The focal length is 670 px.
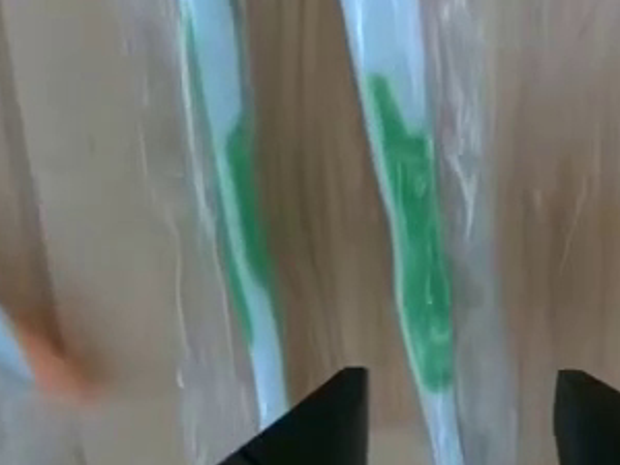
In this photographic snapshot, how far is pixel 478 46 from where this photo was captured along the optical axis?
119 millimetres

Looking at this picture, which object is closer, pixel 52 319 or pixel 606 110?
pixel 606 110

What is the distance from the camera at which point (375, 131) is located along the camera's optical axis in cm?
12.0

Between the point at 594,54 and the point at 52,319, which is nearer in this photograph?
the point at 594,54

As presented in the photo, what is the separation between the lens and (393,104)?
0.117 meters

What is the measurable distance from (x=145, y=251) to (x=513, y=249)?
2.80 inches

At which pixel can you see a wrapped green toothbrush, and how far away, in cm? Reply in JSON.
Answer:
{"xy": [410, 238], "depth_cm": 12.5}

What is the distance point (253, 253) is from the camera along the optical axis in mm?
129

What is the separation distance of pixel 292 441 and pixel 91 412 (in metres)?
0.082

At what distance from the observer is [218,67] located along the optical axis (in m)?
0.120

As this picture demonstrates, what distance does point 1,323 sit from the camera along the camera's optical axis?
5.40 inches

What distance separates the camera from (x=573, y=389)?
91mm

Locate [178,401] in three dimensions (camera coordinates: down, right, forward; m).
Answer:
(0.035, -0.027, 0.142)

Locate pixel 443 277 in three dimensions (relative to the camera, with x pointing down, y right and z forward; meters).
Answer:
(0.009, 0.026, 0.127)

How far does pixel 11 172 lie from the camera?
136 mm

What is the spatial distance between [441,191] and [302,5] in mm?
41

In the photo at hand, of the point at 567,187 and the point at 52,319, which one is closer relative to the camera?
the point at 567,187
